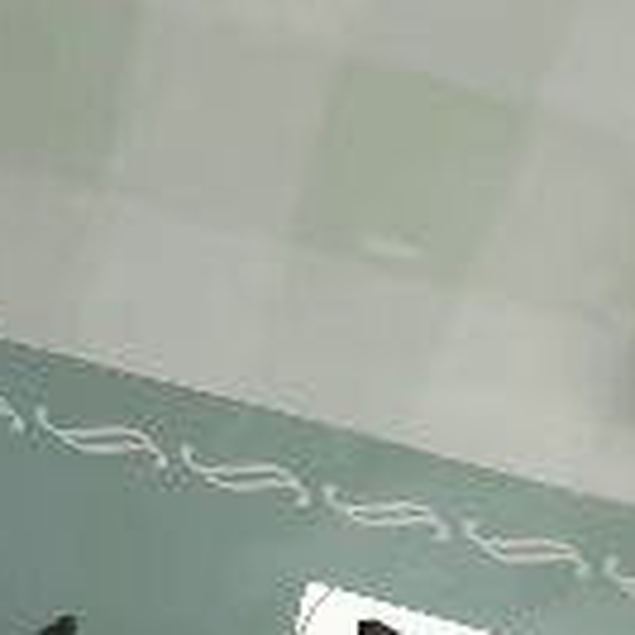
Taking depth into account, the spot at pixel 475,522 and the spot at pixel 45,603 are 122mm apart.
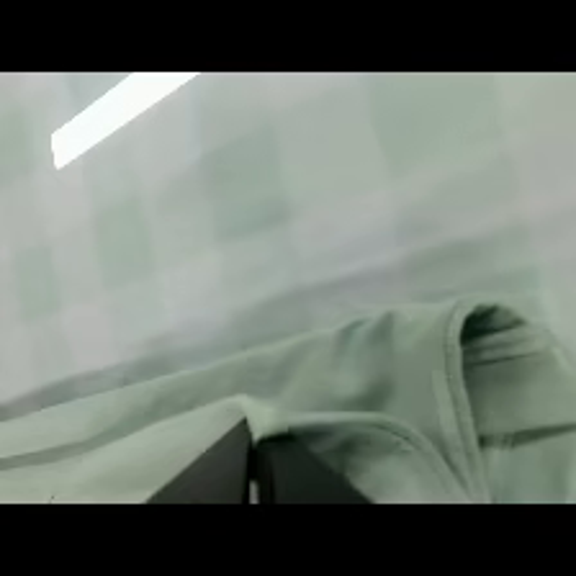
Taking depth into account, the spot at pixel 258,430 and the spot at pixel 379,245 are 85mm apart.
